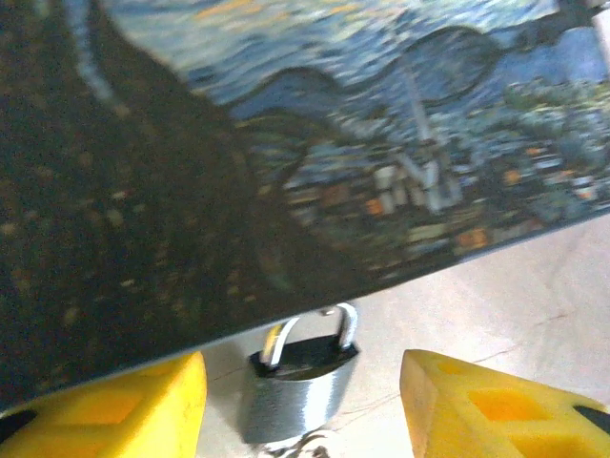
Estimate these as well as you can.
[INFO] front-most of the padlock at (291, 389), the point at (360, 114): The point at (360, 114).
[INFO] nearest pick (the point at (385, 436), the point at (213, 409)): The point at (213, 409).
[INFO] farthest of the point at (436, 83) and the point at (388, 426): The point at (388, 426).
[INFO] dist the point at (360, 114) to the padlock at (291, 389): 7 centimeters.
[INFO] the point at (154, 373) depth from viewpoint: 8 centimeters.
